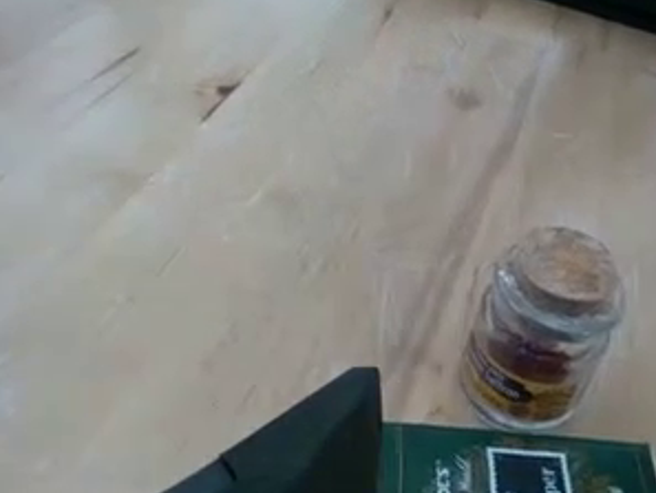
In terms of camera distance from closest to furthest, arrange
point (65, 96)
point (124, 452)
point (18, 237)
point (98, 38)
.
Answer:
point (124, 452) → point (18, 237) → point (65, 96) → point (98, 38)

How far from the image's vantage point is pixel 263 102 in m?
0.341

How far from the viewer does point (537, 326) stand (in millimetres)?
190

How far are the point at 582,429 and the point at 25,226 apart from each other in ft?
0.664

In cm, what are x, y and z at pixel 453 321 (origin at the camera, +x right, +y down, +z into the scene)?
(4.5, 2.7, 25.2)

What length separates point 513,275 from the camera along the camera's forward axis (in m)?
0.197

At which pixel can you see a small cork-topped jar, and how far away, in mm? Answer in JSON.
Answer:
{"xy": [546, 332], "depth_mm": 190}

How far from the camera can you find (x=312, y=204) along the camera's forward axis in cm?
29.1

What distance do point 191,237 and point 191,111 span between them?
81 mm

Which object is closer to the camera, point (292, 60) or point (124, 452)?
point (124, 452)

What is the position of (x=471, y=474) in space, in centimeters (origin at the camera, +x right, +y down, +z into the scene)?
(3.5, 5.6, 17.2)

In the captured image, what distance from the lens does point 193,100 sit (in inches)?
13.27

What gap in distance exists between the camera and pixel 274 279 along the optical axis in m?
0.260

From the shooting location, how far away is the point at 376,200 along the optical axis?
0.297m

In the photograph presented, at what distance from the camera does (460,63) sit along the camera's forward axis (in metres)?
0.388

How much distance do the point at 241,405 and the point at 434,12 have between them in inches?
11.57

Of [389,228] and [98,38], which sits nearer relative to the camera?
[389,228]

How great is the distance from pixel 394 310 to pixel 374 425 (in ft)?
0.510
